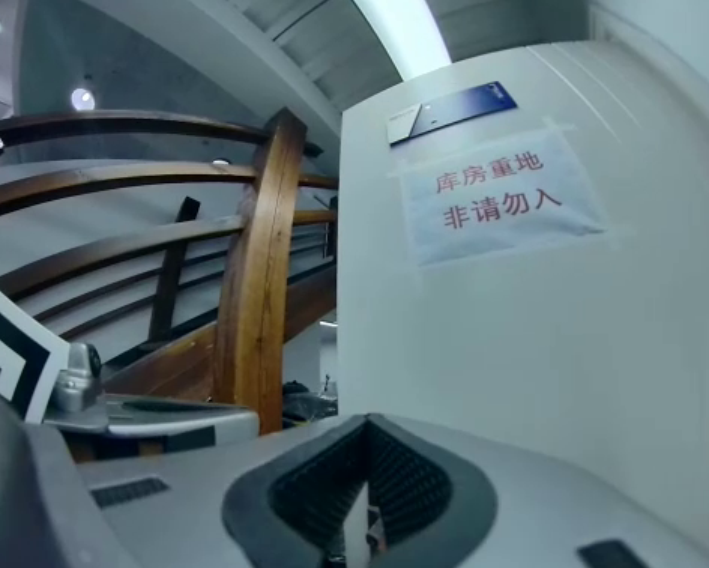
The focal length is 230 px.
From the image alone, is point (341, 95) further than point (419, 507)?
Yes

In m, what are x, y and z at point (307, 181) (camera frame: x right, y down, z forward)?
(-0.215, -0.464, 0.979)

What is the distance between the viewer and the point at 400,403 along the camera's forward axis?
30.2 centimetres

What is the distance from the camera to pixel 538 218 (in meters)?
0.265

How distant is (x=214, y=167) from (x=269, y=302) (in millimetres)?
453

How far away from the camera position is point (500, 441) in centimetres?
21.5

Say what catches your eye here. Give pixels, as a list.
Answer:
- key [356, 534]

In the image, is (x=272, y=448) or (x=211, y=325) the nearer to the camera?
(x=272, y=448)

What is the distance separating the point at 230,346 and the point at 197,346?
12.2 centimetres

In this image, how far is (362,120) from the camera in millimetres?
546

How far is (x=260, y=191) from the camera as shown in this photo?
0.685m

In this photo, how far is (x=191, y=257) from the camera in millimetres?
1697

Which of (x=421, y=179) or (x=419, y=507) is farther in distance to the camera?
(x=421, y=179)

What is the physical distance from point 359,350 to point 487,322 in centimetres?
20.2

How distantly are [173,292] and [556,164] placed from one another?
2.099m

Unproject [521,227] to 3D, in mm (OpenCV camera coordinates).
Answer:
(239, -85, 276)

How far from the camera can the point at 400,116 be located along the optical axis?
1.531 ft

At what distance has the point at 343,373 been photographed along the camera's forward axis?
0.367 m
